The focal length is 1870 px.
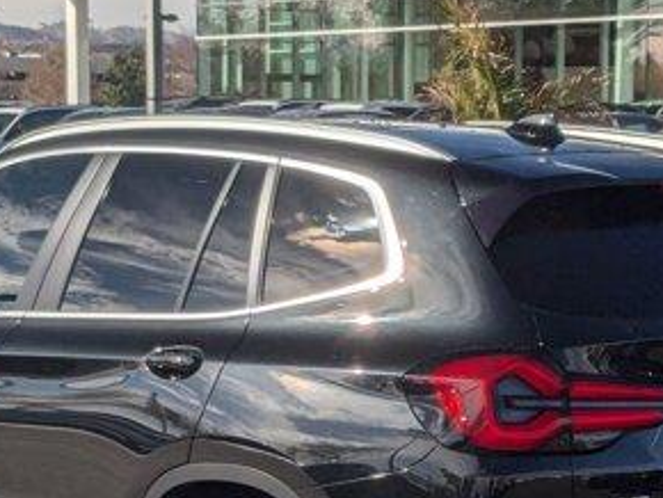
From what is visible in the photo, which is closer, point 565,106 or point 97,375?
point 97,375

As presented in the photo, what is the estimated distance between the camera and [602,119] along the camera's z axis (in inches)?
898

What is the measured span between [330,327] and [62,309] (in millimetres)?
1108

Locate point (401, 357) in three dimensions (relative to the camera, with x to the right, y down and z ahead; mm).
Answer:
(169, 263, 4547)

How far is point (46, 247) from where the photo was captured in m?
5.70

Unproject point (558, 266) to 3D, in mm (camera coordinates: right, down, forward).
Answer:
(563, 43, 4657)

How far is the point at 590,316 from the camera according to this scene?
4.54m

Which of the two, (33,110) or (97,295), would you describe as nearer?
(97,295)

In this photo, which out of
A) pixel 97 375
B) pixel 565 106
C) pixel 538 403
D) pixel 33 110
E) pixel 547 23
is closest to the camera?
pixel 538 403

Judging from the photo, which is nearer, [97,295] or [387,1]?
[97,295]

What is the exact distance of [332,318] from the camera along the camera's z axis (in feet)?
15.6

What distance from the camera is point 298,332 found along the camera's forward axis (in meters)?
4.82

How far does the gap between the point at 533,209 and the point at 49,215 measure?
1.74m

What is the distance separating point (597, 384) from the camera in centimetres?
443

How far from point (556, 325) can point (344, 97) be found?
50.4m

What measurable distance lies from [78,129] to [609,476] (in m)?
2.26

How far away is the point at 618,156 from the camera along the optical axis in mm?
5162

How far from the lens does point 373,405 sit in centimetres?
454

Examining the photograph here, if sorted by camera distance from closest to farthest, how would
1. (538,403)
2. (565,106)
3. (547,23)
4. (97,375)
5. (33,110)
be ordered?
(538,403), (97,375), (565,106), (33,110), (547,23)

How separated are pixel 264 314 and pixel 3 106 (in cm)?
3555

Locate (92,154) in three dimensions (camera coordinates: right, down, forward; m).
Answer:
(-0.73, -0.29, 5.75)

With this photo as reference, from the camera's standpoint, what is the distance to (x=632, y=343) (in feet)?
14.8

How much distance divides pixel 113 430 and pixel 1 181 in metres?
1.23
